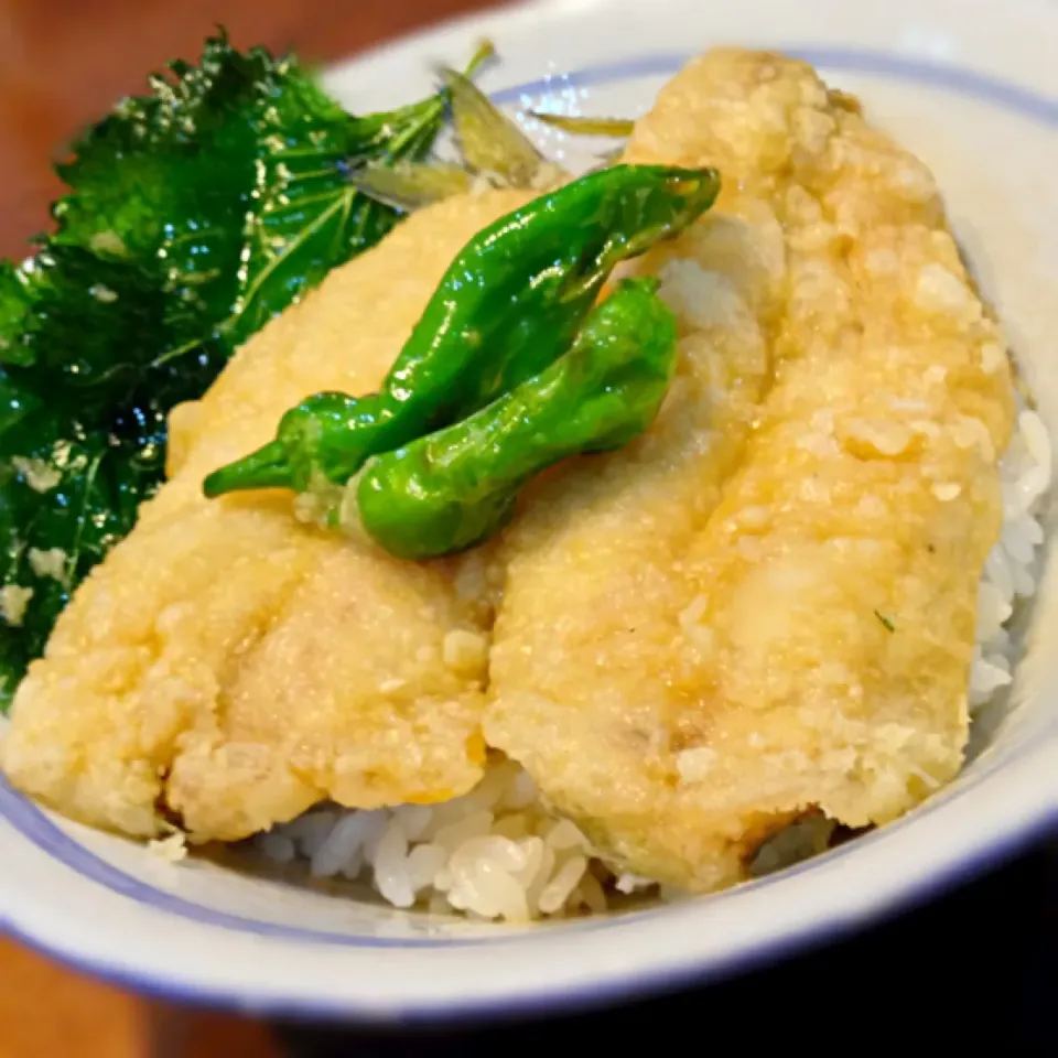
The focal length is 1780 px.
Operator: Need the green vegetable garnish at (486,324)'s length. (Unit: cm) A rough figure will do. Number only.
Robot: 8
Operator: Grasp planning: width of the fried fish fillet at (769,506) in cm? A rough figure will do. Number only.
Robot: 6
Operator: How much jaw opening does the green vegetable garnish at (486,324) require in cm? A rough figure will do. Number only.
Robot: 2
